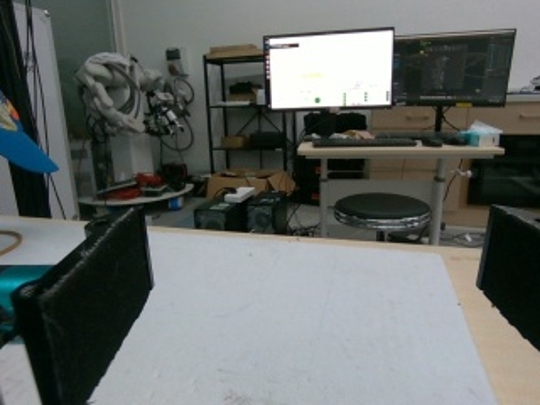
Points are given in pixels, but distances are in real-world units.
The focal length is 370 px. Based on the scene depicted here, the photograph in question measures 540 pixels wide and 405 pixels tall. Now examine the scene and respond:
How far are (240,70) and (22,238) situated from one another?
3.06 meters

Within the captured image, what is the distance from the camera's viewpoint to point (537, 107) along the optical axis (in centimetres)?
213.4

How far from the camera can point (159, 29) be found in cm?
347.8

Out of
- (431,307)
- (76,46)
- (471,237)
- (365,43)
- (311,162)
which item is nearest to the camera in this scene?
(431,307)

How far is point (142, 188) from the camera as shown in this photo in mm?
2978

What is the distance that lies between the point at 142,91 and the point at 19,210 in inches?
76.79

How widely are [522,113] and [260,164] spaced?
2.06 m

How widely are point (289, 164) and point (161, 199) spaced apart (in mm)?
1123

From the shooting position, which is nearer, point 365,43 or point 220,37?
point 365,43

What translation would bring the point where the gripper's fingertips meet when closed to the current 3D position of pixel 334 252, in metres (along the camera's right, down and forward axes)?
(0.074, 0.058, 0.361)

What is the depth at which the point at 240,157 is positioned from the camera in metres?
3.52

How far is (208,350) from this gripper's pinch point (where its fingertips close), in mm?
218

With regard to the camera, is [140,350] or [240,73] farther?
[240,73]

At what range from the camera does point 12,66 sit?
129.7 centimetres

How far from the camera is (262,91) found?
3.06 metres

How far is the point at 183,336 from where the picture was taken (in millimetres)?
310

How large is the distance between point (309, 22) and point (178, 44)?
1273mm

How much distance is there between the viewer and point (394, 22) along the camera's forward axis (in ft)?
9.19

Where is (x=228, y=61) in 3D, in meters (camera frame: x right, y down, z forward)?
(-0.359, -1.225, 3.184)

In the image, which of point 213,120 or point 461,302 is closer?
point 461,302

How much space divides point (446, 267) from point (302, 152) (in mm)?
1103

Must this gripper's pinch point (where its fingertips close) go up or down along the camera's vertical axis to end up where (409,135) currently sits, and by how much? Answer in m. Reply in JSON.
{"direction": "up", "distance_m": 0.322}

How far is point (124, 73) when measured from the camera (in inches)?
113.50

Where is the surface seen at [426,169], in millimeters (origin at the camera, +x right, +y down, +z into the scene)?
(1034, -218, 2409)

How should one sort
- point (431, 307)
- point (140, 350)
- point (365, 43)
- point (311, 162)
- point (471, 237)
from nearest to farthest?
point (140, 350)
point (431, 307)
point (365, 43)
point (471, 237)
point (311, 162)

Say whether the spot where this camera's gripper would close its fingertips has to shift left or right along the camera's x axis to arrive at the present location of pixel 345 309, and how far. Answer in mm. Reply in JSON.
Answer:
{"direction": "right", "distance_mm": 60}

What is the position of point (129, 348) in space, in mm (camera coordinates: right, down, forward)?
(-113, 117, 295)
